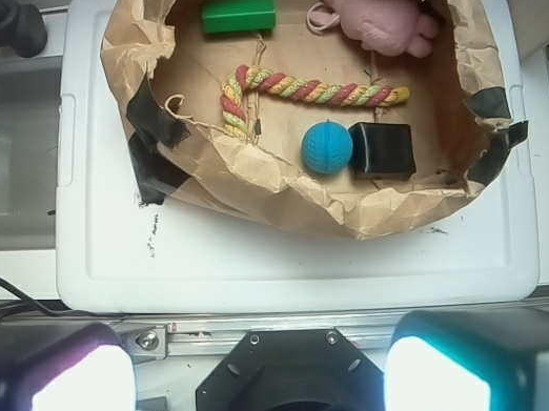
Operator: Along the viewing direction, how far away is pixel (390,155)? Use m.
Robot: It's roughly 0.279 metres from the lens.
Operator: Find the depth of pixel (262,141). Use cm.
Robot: It's roughly 30.1 centimetres from the lens.
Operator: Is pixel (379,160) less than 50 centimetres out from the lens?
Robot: yes
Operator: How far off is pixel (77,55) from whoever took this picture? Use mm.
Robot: The camera is 291 millimetres from pixel (77,55).
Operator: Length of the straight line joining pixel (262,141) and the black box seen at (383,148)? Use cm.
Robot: They're about 9.9 centimetres apart.
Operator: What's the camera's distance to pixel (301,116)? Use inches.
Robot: 12.1 inches from the camera.
